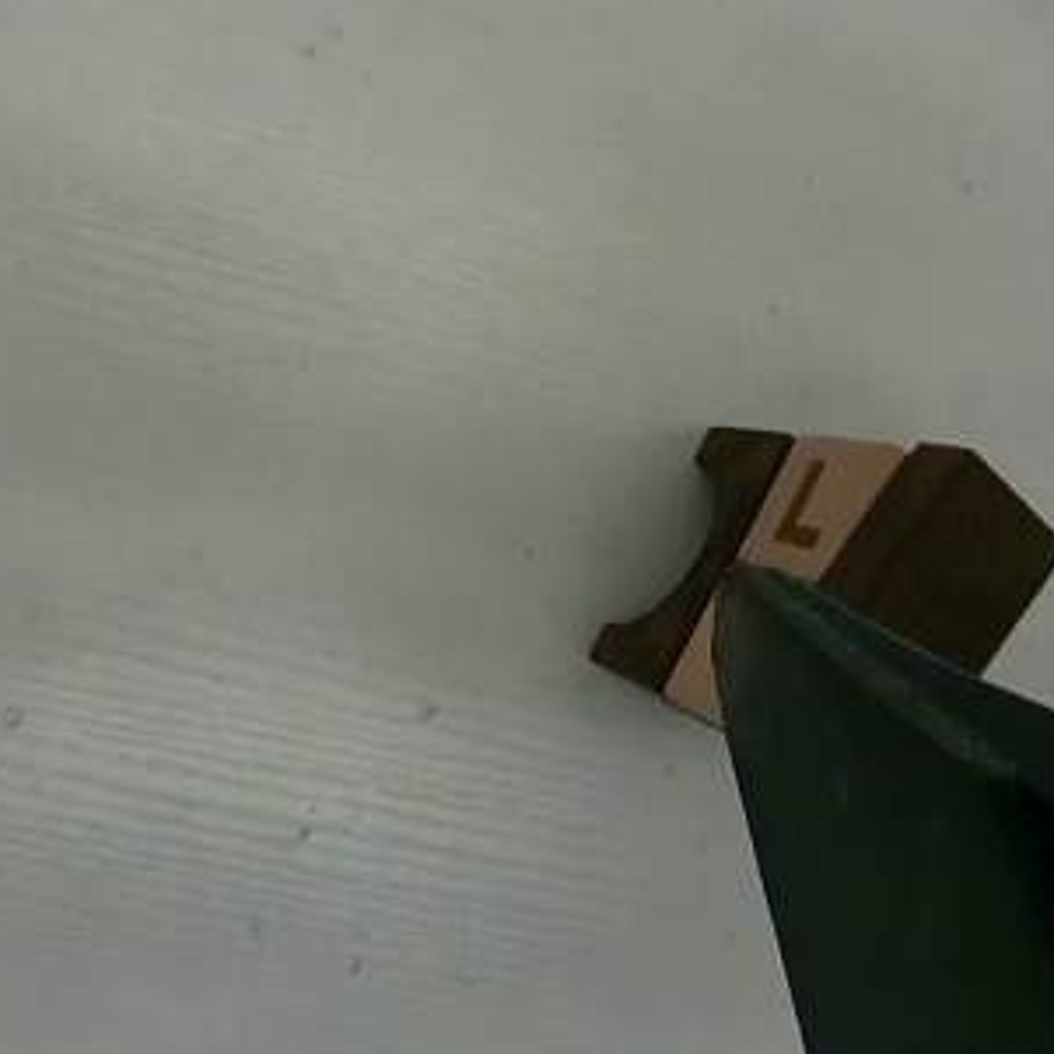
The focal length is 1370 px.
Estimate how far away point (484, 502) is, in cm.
29.0
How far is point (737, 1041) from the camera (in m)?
0.32
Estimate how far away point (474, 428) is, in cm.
28.8
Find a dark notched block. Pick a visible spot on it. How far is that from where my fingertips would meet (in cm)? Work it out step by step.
Where the fingertips would meet: at (290, 664), depth ≈ 14.8 cm
Dark notched block: at (922, 541), depth ≈ 23.5 cm
Forward = object depth − fingertip depth = 23.5 − 14.8 = 8.7 cm
Right of the fingertips ≈ 10.5 cm
Down from the fingertips ≈ -0.7 cm
Total distance = √(forward² + right² + down²) = √(8.7² + 10.5² + (-0.7)²) = 13.7 cm
